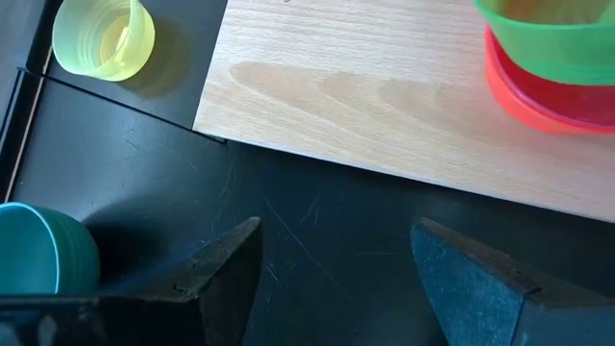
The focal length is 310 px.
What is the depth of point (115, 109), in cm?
38.7
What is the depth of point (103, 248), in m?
0.370
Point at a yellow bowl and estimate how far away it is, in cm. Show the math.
Position in the image: (103, 34)
Opposite edges: (52, 40), (154, 40)
Size in the image = 154 - 52 = 102 px
True size ~ 12.6 cm
Distance = focal length * true size / size in the image = 310 * 12.6 / 102 = 38.3 cm
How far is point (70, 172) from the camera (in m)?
0.399
